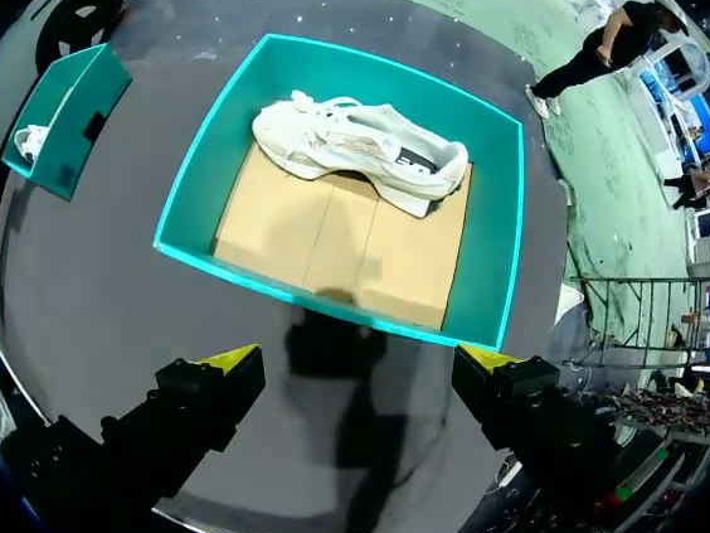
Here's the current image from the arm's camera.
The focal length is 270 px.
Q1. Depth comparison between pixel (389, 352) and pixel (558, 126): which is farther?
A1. pixel (558, 126)

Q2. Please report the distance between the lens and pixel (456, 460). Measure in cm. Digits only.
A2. 37.3

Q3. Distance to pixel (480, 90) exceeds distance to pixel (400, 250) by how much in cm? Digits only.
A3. 99.8

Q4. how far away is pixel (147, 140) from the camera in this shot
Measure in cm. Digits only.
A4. 33.4

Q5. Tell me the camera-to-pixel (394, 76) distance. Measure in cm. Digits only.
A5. 27.4

